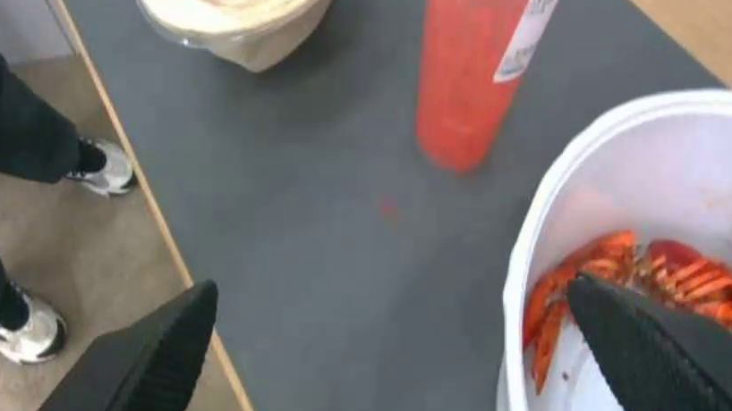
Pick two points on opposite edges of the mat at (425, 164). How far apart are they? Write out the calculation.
Actual size ≈ 40.4 cm
Edge pixels: (192, 272), (679, 47)
Apparent size = √((679 - 192)² + (272 - 47)²) = 536 px
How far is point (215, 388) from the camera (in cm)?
106.7
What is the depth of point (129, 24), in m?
0.35
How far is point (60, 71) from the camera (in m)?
1.35
